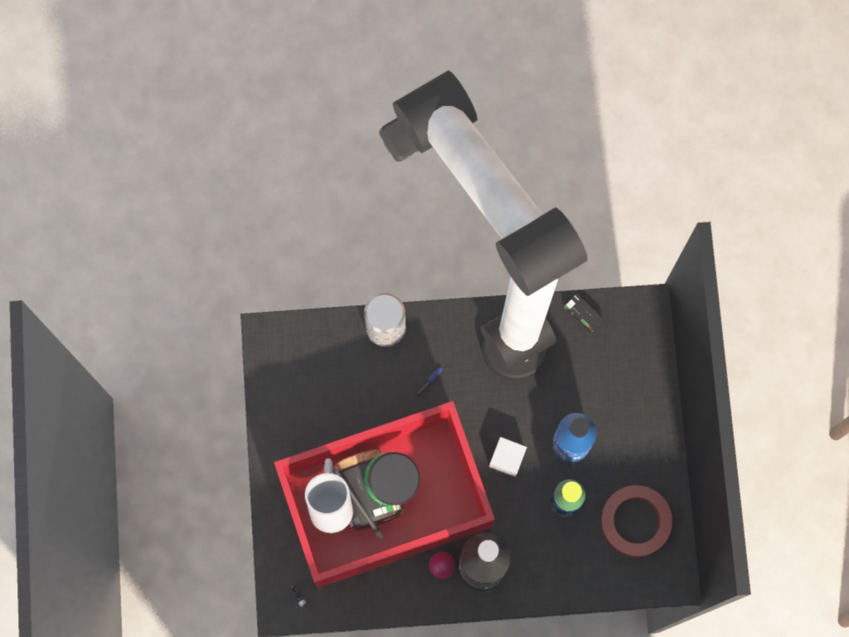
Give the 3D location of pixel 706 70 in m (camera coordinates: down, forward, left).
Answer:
(-0.530, 4.076, -0.605)

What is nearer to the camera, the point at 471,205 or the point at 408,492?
the point at 408,492

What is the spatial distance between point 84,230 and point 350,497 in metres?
1.261

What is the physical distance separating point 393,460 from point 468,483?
6.92 inches

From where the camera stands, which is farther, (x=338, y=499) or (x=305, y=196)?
(x=305, y=196)

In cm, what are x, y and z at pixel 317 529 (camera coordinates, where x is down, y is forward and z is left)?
(34.5, 311.0, 17.4)

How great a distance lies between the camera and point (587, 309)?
10.398 ft

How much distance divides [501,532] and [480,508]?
63mm

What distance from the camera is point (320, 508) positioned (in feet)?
9.963

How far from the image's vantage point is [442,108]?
266.8 centimetres

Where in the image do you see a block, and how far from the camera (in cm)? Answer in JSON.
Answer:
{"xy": [507, 456], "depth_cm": 309.2}

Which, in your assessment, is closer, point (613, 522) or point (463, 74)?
point (613, 522)

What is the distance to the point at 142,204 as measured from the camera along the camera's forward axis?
4011 millimetres

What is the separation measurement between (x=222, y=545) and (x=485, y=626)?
0.557 meters

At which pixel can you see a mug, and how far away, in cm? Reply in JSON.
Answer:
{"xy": [328, 501], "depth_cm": 304.1}

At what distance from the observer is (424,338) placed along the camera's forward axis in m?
3.181

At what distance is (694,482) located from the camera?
3.072m

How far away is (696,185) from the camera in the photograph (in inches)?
158.33

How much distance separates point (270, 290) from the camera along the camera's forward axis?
3972mm
